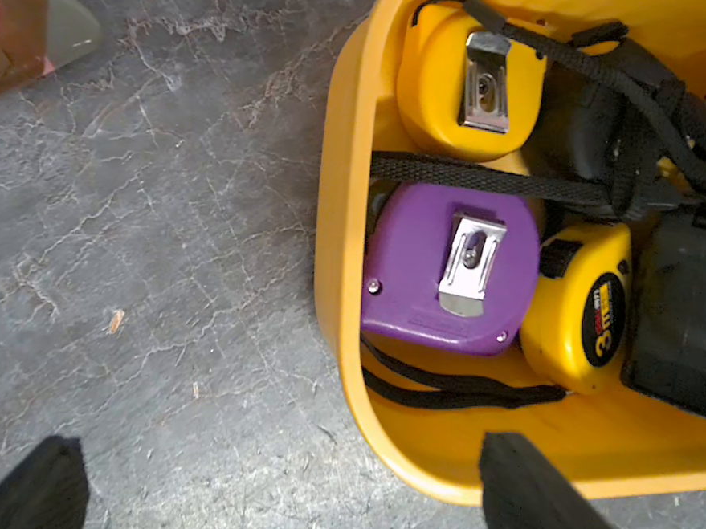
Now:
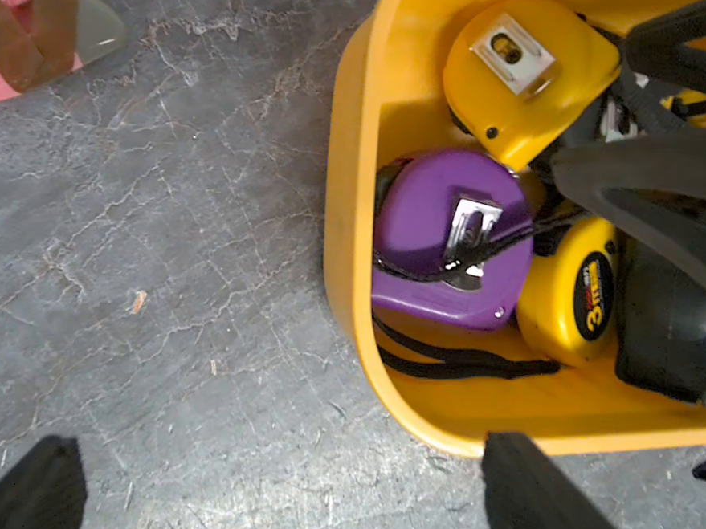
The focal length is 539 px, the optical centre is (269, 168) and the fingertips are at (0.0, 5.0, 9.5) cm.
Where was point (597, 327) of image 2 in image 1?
[607, 352]
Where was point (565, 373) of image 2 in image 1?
[570, 400]
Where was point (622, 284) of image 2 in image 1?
[635, 304]
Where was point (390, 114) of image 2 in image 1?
[386, 121]
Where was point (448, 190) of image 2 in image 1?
[448, 208]
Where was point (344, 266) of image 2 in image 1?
[334, 286]
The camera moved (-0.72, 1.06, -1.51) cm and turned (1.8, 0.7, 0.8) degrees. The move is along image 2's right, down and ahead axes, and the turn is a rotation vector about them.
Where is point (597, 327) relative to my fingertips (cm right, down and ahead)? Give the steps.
In image 1: (607, 352)
Lens distortion: small
With the camera's turn undone = (607, 352) rotated by (-1.8, -0.7, -0.8) degrees = (604, 365)
Parallax in y = 365 − 327 = 38 px
Pixels from centre = 365 − 168 = 197 px
Depth = (focal length × move down − pixels from centre × move ahead) / parallax = (539 × 1.06 − 197 × (-1.51)) / 38 = (571.34 − (-297.47)) / 38 = 868.81 / 38 = 22.9 cm
Right of the camera ≈ 14.0 cm
Down from the camera ≈ 6.3 cm
Offset = (right, down, depth) − fingertips = (14.0, 6.3, 22.9) − (0.0, 5.0, 9.5) = (14.0, 1.3, 13.4) cm
Between the fingers? no
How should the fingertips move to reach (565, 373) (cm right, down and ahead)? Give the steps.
In image 1: (570, 400)
Lens distortion: small
With the camera's turn undone = (570, 400) rotated by (-1.8, -0.7, -0.8) degrees = (569, 414)
Parallax in y = 414 − 373 = 41 px
Pixels from centre = 414 − 168 = 246 px
Depth = (focal length × move down − pixels from centre × move ahead) / parallax = (539 × 1.06 − 246 × (-1.51)) / 41 = (571.34 − (-371.46)) / 41 = 942.8 / 41 = 23.0 cm
Right of the camera ≈ 12.6 cm
Down from the camera ≈ 8.2 cm
Offset = (right, down, depth) − fingertips = (12.6, 8.2, 23.0) − (0.0, 5.0, 9.5) = (12.6, 3.2, 13.5) cm
Between the fingers? no
